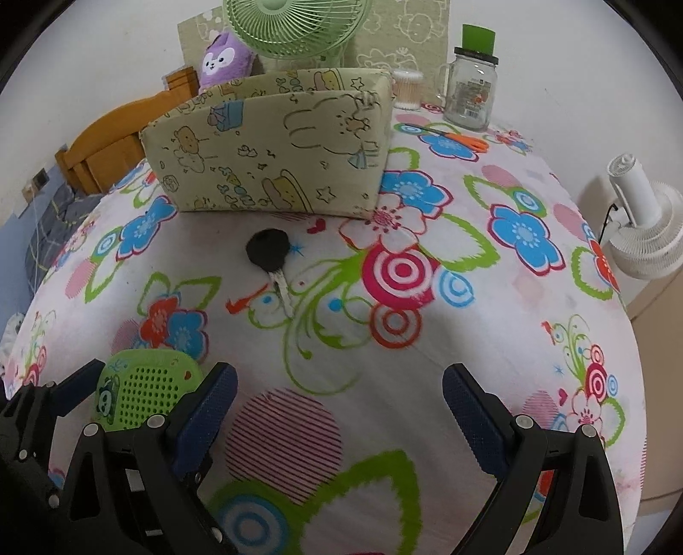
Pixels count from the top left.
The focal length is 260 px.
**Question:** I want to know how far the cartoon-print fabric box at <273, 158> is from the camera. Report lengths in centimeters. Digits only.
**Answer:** 16

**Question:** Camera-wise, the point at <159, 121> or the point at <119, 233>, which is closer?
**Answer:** point at <159, 121>

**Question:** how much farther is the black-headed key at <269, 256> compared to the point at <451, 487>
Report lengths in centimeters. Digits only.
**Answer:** 8

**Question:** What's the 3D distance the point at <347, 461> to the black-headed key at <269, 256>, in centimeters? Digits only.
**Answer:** 13

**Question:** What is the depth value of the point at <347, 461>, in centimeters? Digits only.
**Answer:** 10

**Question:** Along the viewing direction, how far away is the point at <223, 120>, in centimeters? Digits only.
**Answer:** 13

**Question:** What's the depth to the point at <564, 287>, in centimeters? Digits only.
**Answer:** 15

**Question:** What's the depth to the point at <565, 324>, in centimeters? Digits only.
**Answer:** 13

